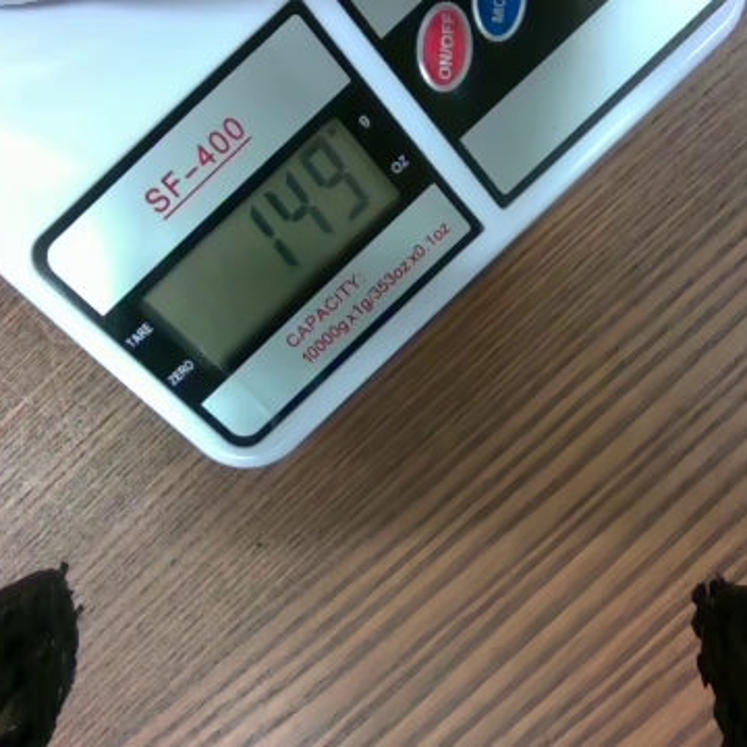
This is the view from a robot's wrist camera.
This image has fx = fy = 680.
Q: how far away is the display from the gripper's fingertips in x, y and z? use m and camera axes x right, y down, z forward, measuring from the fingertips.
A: [-0.026, -0.057, 0.035]
